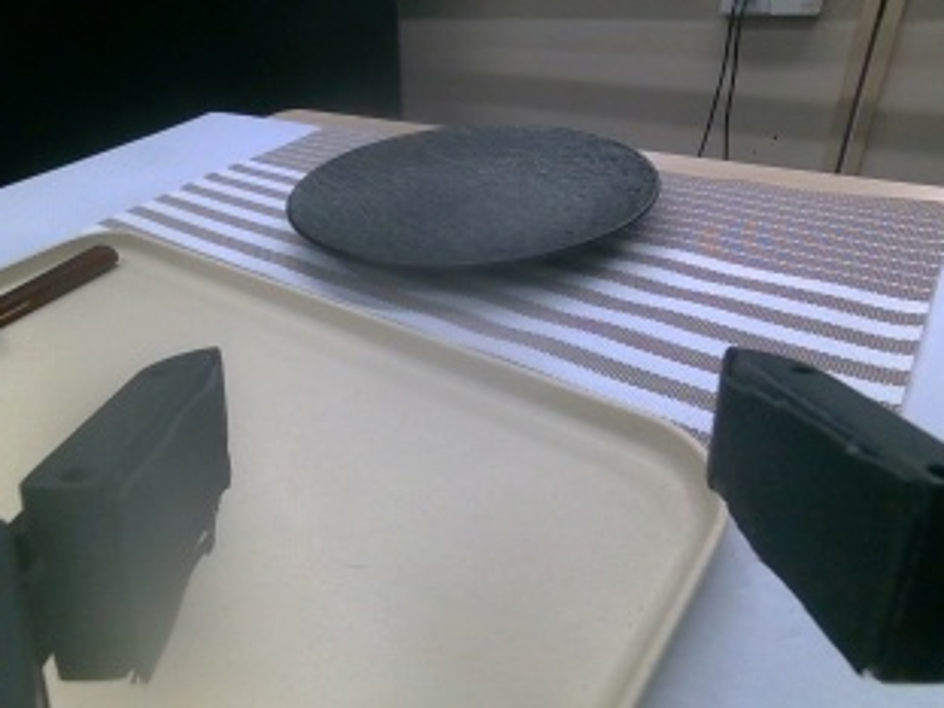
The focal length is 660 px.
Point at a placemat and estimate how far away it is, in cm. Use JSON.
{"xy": [760, 265], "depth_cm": 31.2}
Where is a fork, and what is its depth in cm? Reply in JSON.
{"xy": [95, 259], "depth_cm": 36.9}
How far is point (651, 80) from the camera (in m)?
1.41
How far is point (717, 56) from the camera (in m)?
1.33
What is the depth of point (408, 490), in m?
0.21
